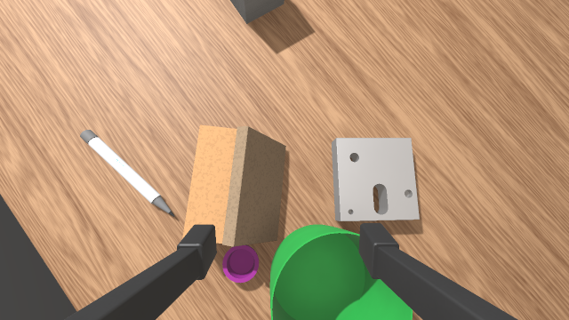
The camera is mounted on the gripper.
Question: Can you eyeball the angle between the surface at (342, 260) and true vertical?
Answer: 90°.

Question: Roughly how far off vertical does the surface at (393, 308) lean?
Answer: 0°.

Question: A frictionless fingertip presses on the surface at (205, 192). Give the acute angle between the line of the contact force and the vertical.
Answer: 0°.

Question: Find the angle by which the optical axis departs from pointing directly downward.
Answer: 10°.

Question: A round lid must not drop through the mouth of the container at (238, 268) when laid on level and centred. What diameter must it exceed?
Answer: 32 mm.

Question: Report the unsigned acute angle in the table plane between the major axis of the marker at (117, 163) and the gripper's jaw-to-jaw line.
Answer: 42°.

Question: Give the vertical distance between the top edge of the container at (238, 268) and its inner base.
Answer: 13 mm.

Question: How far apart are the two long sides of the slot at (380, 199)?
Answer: 17 mm.

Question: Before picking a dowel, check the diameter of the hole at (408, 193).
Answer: 10 mm.

